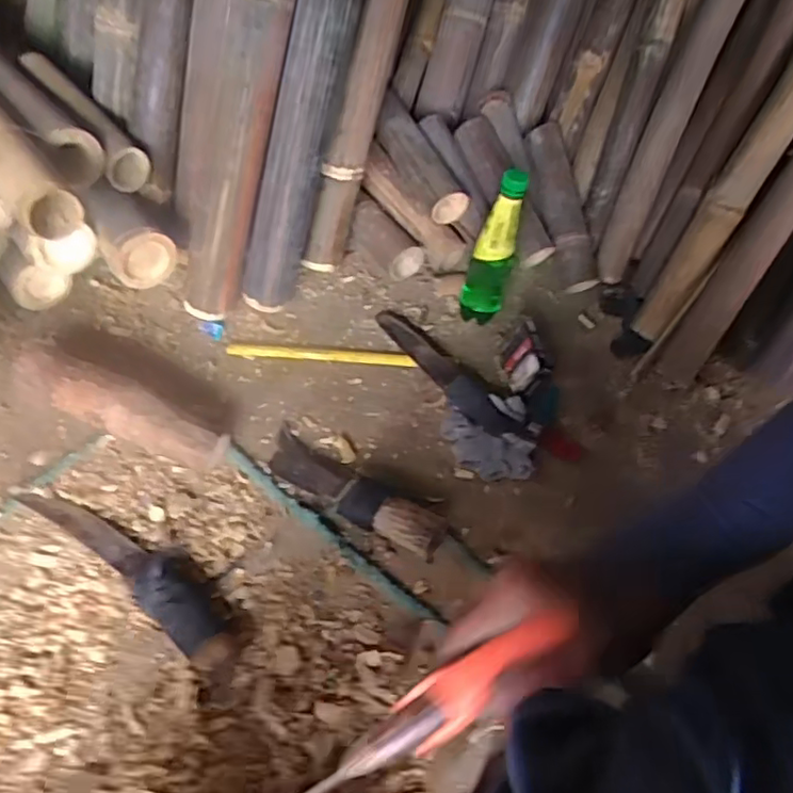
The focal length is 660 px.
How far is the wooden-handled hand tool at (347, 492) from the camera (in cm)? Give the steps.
Edge pixels: (276, 448), (440, 545)
Actual size parallel to the image plane ≈ 20.7 cm
Apparent size = sqrt((440 - 276)^2 + (545 - 448)^2) = 191 px
Distance from the camera = focal length * actual size / apparent size = 660 * 20.7 / 191 = 71.5 cm
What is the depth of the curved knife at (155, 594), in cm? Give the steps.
Edge pixels: (27, 492), (229, 699)
Actual size parallel to the image plane ≈ 28.4 cm
Apparent size = sqrt((229 - 27)^2 + (699 - 492)^2) = 289 px
Distance from the camera = focal length * actual size / apparent size = 660 * 28.4 / 289 = 64.9 cm
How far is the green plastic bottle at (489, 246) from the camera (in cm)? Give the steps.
Edge pixels: (521, 170), (474, 320)
Actual size parallel to the image plane ≈ 20.2 cm
Apparent size = sqrt((521 - 474)^2 + (320 - 170)^2) = 157 px
Distance from the camera = focal length * actual size / apparent size = 660 * 20.2 / 157 = 84.9 cm
